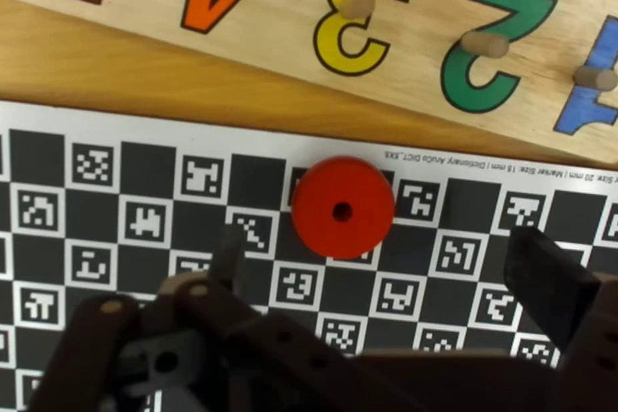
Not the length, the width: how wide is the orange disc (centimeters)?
Probably around 3.6 cm.

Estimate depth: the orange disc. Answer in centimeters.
18.0 cm, roughly.

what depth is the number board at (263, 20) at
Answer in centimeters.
About 16.0 cm from the camera.

